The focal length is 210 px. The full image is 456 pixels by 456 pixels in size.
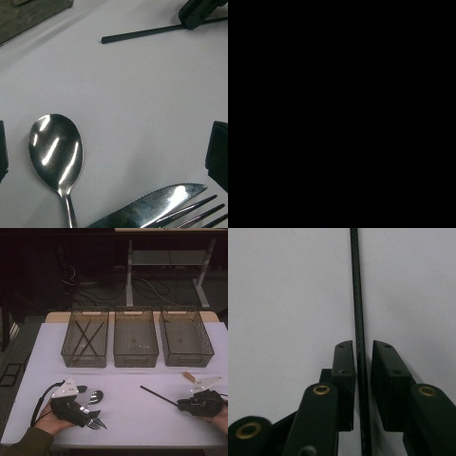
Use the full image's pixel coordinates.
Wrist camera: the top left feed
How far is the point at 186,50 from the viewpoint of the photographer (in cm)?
26.8

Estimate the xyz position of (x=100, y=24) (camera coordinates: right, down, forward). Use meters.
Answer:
(-0.019, -0.118, 0.269)

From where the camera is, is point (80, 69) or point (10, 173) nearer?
point (10, 173)

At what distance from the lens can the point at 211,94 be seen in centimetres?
22.0

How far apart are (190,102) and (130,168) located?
3.83 inches

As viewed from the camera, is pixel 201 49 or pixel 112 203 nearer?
pixel 112 203

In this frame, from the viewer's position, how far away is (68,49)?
0.220 m

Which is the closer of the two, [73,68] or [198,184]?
[198,184]

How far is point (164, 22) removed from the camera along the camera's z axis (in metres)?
0.309

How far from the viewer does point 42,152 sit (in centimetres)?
12.7

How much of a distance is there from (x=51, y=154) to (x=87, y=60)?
0.392 feet

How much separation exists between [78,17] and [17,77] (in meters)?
0.139

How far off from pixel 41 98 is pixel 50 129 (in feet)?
0.145

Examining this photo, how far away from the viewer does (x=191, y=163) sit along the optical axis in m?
0.160

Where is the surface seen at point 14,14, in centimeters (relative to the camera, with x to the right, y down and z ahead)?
(-10.1, -10.1, 19.7)

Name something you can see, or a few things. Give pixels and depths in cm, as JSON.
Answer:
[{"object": "fork", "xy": [200, 214], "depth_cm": 13.5}, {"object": "knife", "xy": [151, 203], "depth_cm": 12.9}]

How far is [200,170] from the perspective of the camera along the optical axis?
0.518ft

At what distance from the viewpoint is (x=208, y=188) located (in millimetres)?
150
